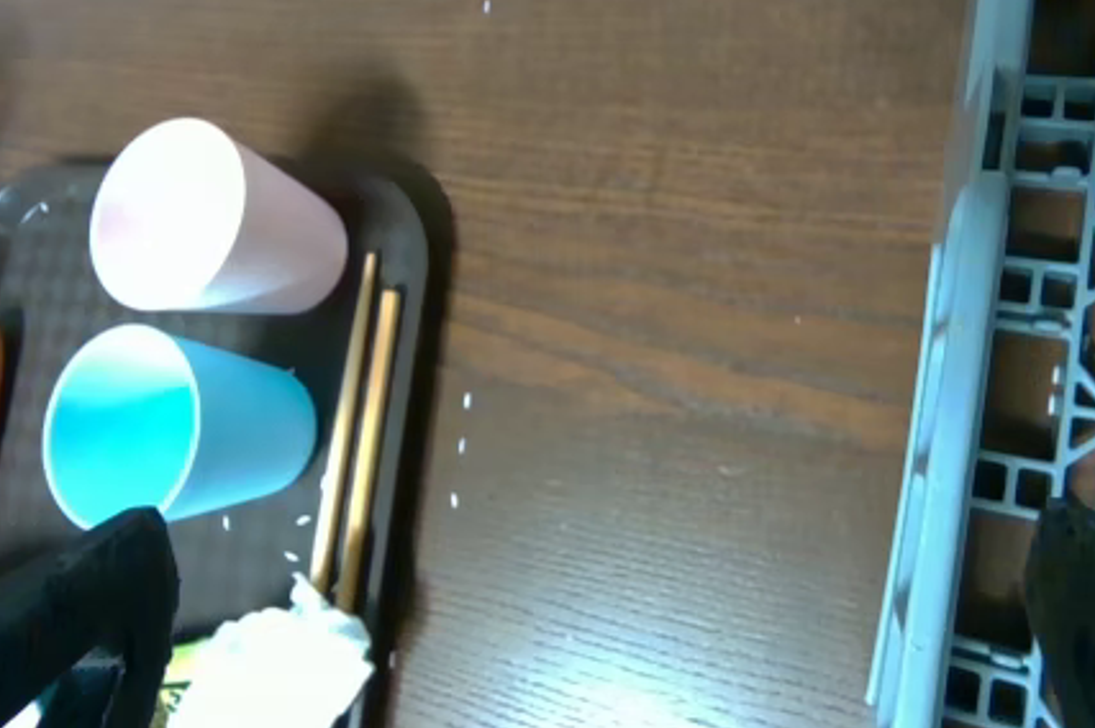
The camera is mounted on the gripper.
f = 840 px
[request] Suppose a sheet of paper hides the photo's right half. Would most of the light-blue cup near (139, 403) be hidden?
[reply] no
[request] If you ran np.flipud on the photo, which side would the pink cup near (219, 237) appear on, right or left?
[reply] left
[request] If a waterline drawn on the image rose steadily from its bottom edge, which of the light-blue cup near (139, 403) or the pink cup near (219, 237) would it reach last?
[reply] the pink cup
